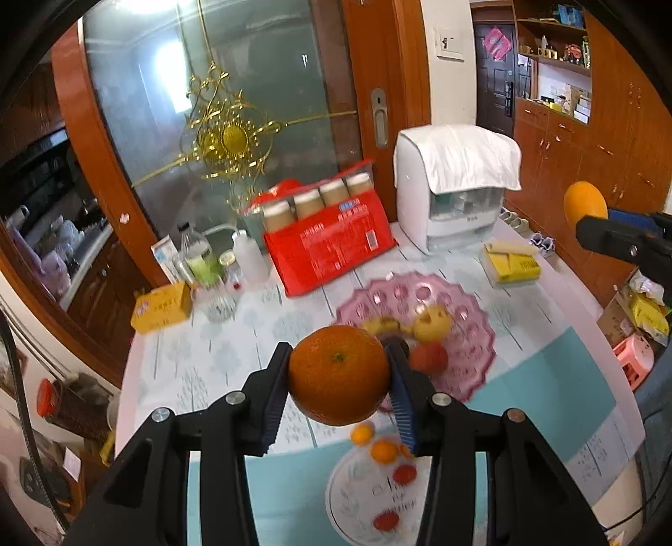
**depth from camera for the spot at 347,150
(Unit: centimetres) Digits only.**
59.8

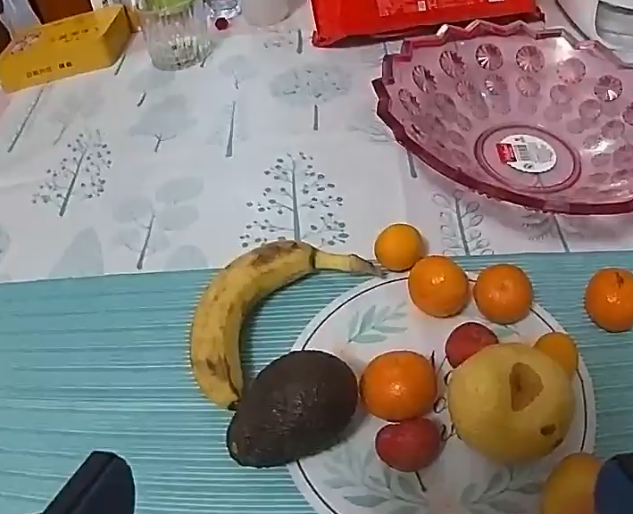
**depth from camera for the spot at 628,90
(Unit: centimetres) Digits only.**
44.8

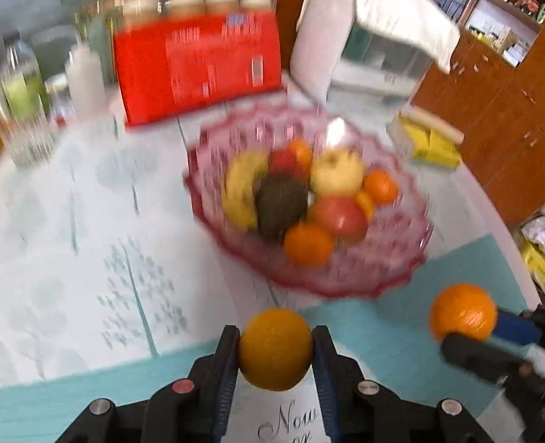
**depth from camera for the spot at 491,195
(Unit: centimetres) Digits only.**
147.1

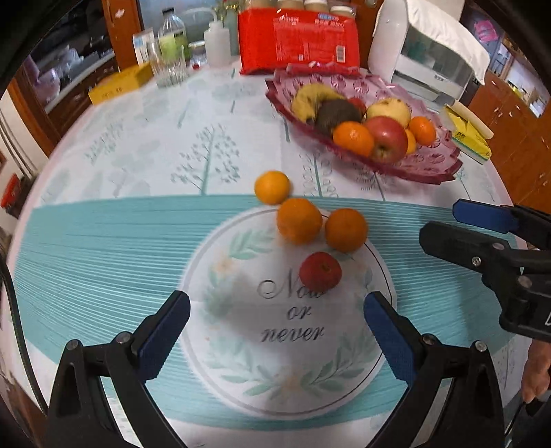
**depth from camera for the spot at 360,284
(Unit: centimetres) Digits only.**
18.3

